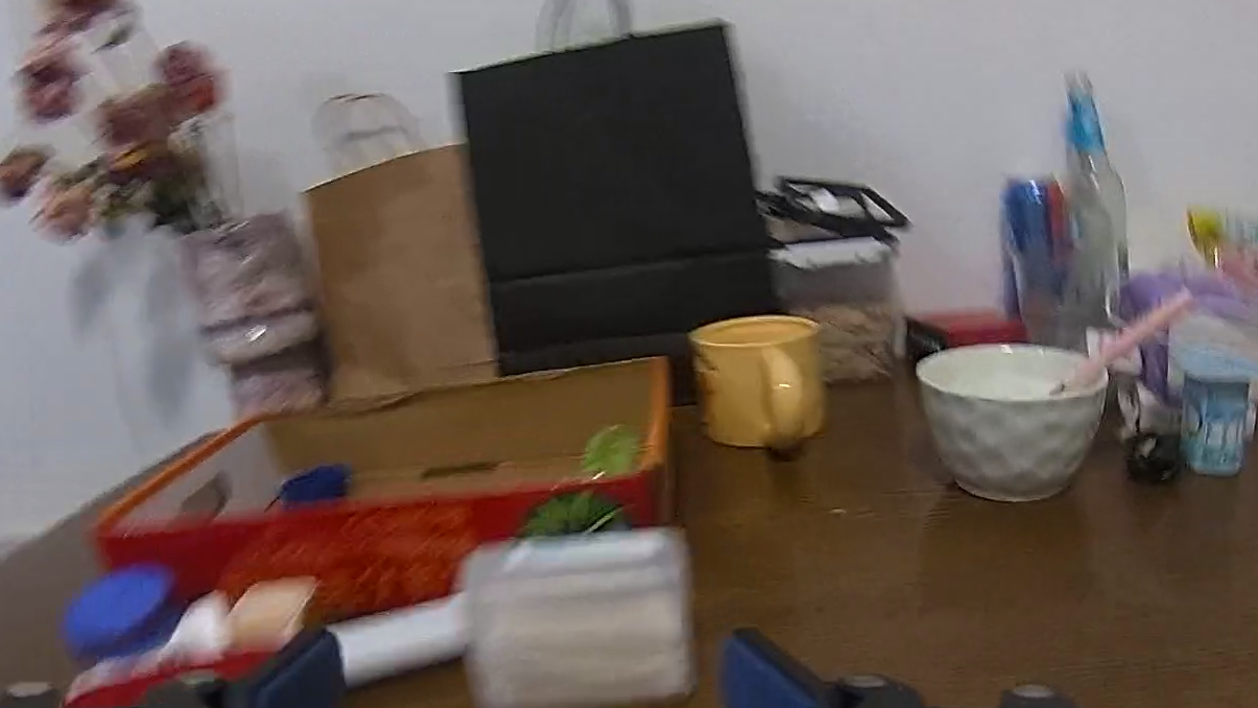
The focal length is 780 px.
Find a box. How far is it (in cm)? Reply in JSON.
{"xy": [499, 431], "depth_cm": 57.6}
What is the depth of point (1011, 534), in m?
0.346
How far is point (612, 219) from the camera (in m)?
0.634
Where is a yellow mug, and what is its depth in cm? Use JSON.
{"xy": [754, 366], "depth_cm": 51.0}
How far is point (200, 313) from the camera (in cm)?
76.5
